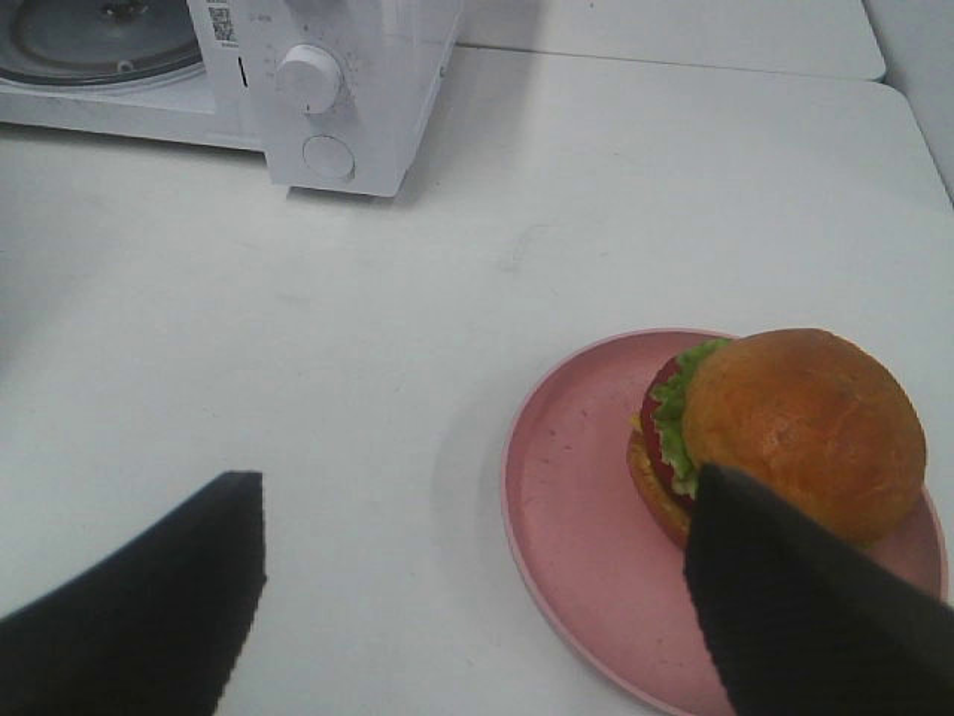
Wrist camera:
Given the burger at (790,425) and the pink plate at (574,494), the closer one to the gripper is the burger.
